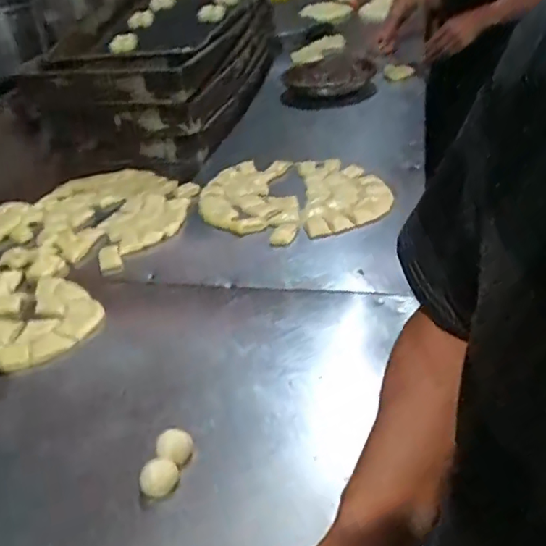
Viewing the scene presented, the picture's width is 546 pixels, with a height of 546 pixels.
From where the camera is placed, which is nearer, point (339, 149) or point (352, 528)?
point (352, 528)

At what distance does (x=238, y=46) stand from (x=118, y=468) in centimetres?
101.3

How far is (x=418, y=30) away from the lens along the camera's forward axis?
164.4 centimetres

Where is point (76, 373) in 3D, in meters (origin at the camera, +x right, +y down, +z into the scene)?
(-0.237, 0.121, 0.681)

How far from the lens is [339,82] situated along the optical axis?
1.36 meters

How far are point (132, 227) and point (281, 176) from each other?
0.29 metres

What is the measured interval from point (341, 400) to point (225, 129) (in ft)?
2.64

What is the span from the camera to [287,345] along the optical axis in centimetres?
69.5

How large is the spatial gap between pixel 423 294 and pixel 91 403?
40.9 cm

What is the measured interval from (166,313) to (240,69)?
0.76 metres

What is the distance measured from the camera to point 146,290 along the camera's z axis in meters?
0.82

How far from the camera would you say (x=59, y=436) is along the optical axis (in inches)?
23.78

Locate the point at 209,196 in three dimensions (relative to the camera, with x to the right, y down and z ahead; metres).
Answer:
(-0.112, -0.135, 0.998)

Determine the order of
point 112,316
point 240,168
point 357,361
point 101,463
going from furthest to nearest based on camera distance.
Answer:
1. point 240,168
2. point 112,316
3. point 357,361
4. point 101,463

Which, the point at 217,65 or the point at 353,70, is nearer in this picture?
the point at 217,65

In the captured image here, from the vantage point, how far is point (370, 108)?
4.652 feet

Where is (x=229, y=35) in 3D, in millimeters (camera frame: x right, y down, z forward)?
(-94, -517, 1234)

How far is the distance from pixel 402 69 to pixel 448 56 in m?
0.12

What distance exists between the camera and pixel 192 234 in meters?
0.93

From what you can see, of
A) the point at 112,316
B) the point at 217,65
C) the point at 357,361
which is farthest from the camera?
the point at 217,65

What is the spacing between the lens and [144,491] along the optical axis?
0.54 metres

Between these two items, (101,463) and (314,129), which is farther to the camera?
(314,129)

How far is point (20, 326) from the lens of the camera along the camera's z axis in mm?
751
